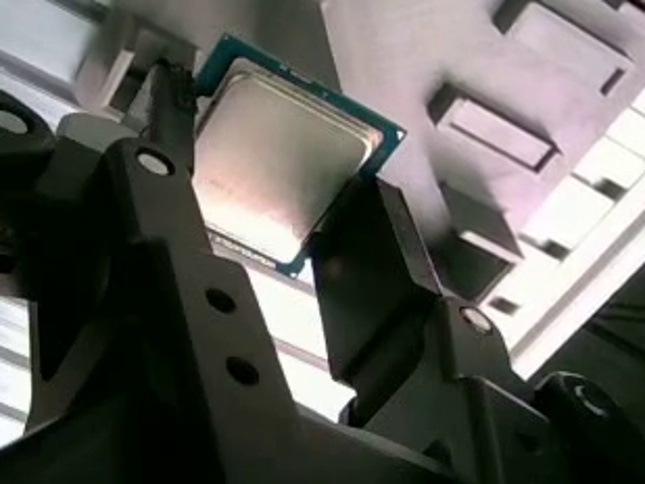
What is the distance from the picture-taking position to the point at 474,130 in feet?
1.220

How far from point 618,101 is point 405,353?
0.286 meters

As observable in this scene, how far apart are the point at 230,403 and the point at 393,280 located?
66 mm

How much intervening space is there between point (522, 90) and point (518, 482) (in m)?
0.302

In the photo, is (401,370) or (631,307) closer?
(401,370)

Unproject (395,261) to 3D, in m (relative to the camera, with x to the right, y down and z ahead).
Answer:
(0.012, 0.003, 0.142)

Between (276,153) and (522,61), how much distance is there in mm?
242

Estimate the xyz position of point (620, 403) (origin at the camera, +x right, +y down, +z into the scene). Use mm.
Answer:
(560, 306, 1666)

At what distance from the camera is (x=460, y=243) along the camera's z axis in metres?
0.410

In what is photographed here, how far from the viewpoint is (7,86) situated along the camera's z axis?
0.356 m

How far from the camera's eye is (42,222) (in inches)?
4.34

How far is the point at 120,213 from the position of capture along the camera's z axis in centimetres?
10.0

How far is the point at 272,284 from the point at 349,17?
146mm

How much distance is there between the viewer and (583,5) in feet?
1.161

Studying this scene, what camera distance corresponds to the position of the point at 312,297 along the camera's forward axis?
437mm

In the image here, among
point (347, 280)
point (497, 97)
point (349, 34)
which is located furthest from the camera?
point (497, 97)

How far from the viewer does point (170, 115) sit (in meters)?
0.137

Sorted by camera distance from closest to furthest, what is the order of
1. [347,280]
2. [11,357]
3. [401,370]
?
[401,370] → [347,280] → [11,357]

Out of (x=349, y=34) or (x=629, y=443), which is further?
(x=349, y=34)

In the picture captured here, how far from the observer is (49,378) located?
0.362ft

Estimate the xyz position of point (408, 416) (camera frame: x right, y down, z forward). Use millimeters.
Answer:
(11, 24, 118)

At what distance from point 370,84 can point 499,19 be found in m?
0.059
